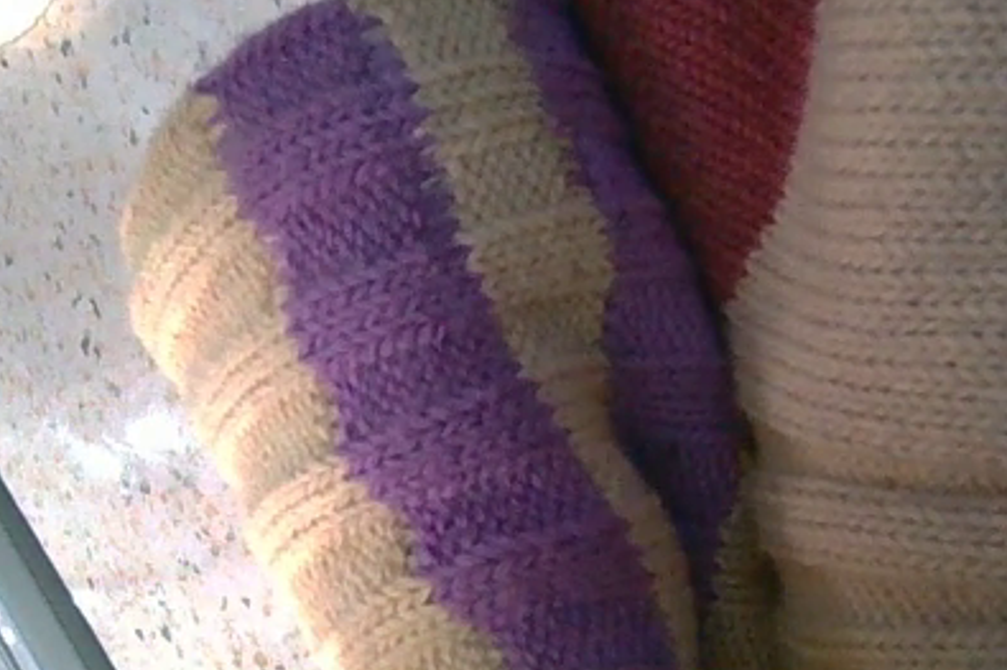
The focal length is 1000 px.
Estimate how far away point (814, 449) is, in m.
0.07
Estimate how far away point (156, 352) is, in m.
0.08
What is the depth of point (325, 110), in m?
0.07
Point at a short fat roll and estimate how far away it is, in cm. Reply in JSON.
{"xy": [432, 408], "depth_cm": 6.9}
